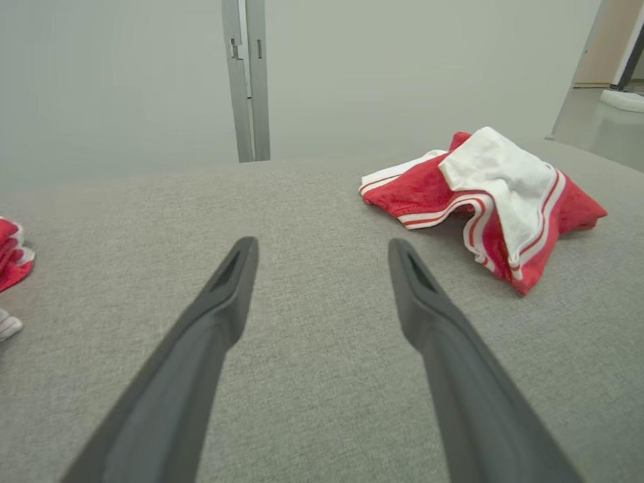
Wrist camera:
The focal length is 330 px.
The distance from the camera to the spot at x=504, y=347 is 22.6 cm.
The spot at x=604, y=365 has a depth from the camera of 22.4 cm.
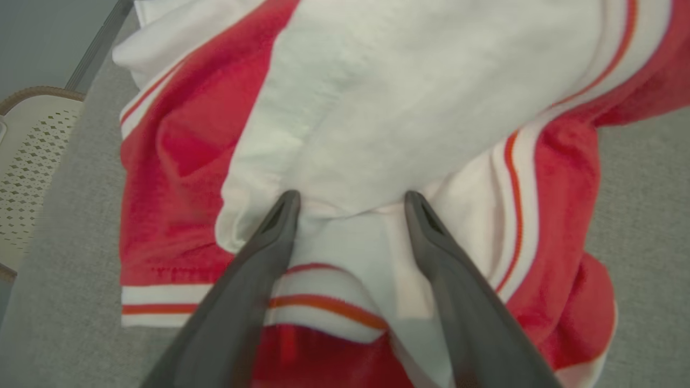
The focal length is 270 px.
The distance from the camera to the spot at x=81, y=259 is 12.6 cm.
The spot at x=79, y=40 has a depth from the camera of 42.3 cm.
